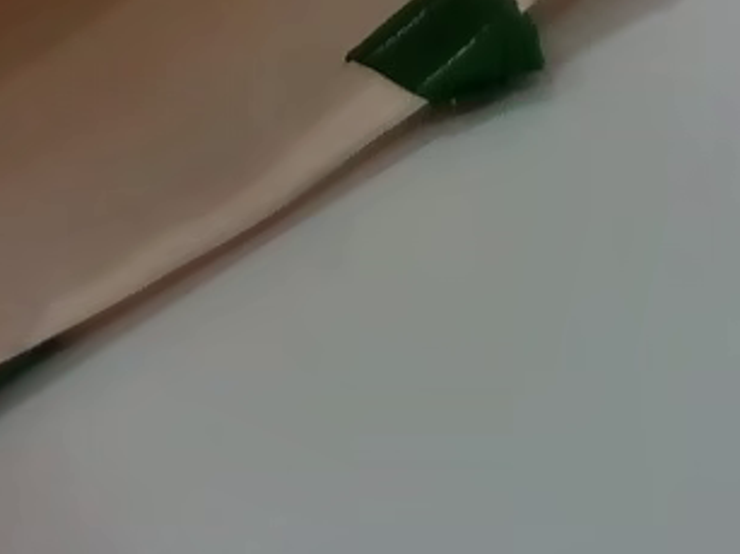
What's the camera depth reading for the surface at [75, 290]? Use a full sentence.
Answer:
The z-distance from the camera to the surface at [75, 290] is 35.6 cm.
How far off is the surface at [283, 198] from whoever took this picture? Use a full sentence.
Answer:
The surface at [283, 198] has a depth from the camera of 36.9 cm.
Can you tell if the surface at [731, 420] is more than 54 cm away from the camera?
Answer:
no
